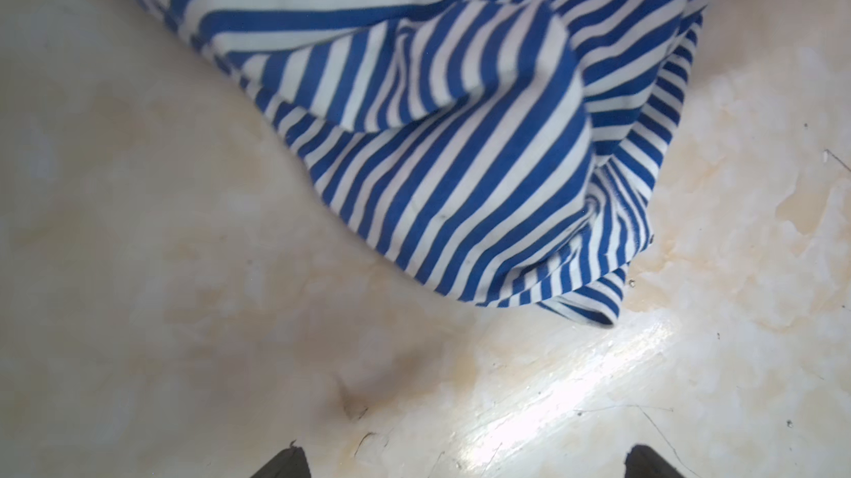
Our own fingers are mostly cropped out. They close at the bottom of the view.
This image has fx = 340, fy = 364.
**What's the straight-line gap from fingertip to the striped cloth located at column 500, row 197? A rough figure will do. Spell it out.**
Eight centimetres

